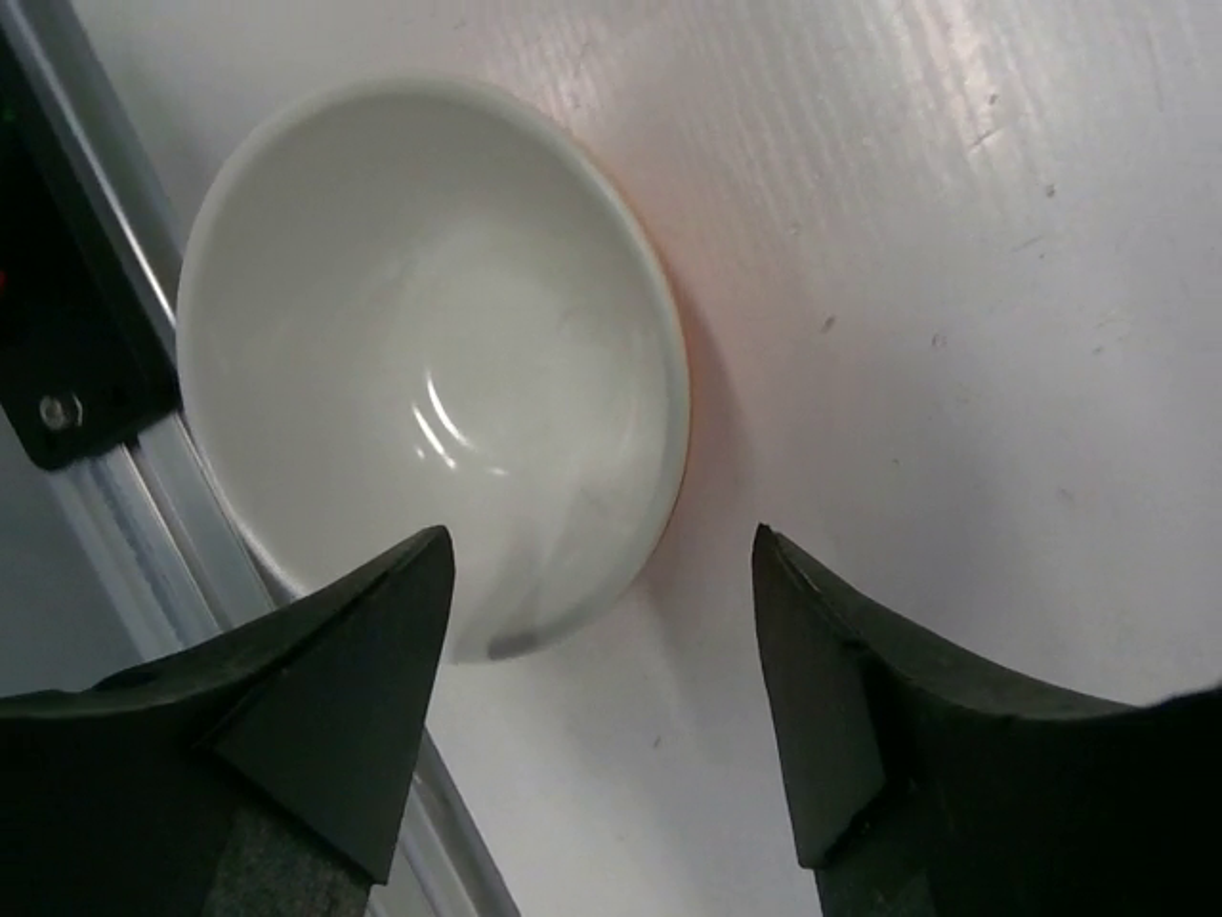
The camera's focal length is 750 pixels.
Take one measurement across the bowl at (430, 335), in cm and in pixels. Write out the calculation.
Real size ~ 12.7 cm
Opposite edges: (330, 92), (538, 646)
Size in pixels = sqrt((538 - 330)**2 + (646 - 92)**2) = 592 px
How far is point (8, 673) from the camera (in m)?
0.311
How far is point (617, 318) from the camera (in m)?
0.189
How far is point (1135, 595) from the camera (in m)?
0.165
